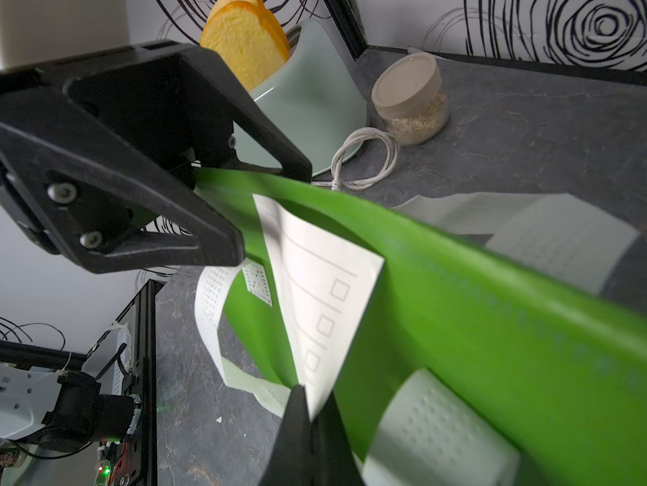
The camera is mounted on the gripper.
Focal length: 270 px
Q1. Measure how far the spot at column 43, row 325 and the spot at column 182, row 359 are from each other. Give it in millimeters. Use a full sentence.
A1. The actual distance between the spot at column 43, row 325 and the spot at column 182, row 359 is close to 444 mm.

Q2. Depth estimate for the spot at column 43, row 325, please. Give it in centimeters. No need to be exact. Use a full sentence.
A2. The spot at column 43, row 325 sits 61 cm from the camera.

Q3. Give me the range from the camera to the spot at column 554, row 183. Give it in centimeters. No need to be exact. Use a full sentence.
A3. Looking through the camera, the spot at column 554, row 183 is about 26 cm away.

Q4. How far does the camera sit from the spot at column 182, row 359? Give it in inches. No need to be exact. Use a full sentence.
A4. The camera sees the spot at column 182, row 359 at a depth of 18 in.

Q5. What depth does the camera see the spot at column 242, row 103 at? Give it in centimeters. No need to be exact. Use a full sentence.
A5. The spot at column 242, row 103 is at a depth of 12 cm.

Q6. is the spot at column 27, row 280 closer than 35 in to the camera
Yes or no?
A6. yes

